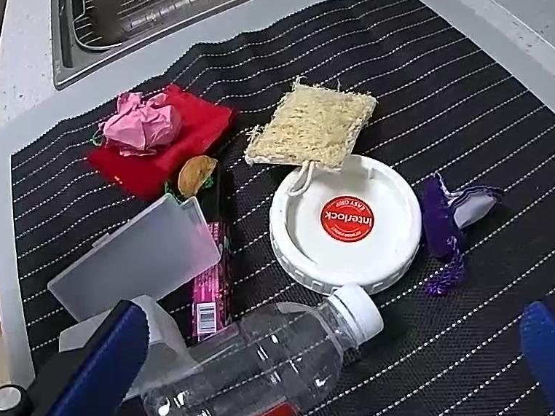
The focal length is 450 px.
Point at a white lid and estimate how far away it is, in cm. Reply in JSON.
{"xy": [344, 222], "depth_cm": 27.9}
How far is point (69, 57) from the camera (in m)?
0.44
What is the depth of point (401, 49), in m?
0.39
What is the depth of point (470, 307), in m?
0.26
